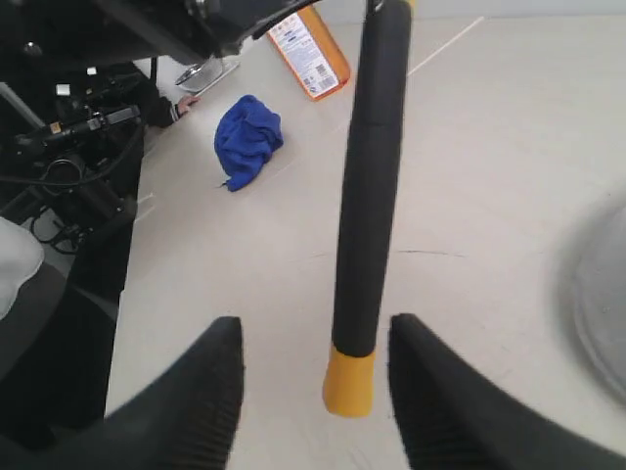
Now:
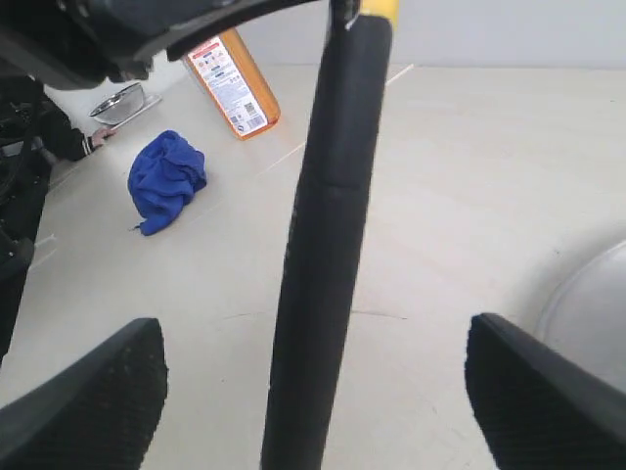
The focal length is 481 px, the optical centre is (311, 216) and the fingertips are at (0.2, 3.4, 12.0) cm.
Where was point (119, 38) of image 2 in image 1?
[225, 31]
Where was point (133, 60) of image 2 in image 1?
[232, 44]
